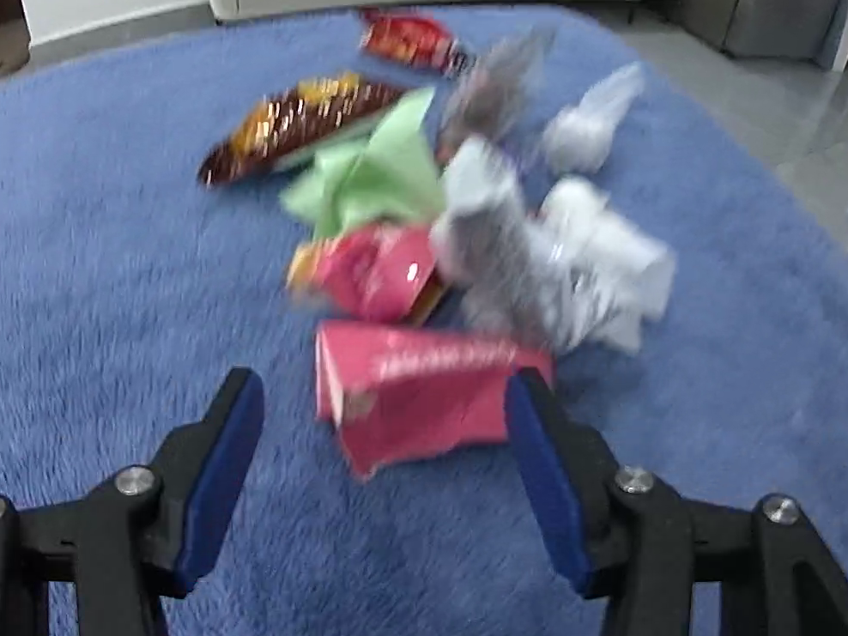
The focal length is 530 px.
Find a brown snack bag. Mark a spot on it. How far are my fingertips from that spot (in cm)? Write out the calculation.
Where the fingertips would meet: pixel (383, 379), depth ~ 13.1 cm
Brown snack bag: pixel (299, 125), depth ~ 24.0 cm
Forward = object depth - fingertip depth = 24.0 - 13.1 = 10.9 cm
Right of the fingertips ~ -3.9 cm
Down from the fingertips ~ -8.9 cm
Total distance = sqrt(forward**2 + right**2 + down**2) = sqrt(10.9**2 + (-3.9)**2 + (-8.9)**2) = 14.6 cm
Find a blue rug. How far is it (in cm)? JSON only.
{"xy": [66, 313], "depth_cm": 19.2}
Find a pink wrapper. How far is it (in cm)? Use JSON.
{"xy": [371, 267], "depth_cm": 18.2}
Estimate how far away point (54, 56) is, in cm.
132.8
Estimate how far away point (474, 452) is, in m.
0.163
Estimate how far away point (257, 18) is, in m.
1.286
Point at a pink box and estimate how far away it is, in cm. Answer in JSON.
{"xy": [417, 392], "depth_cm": 14.7}
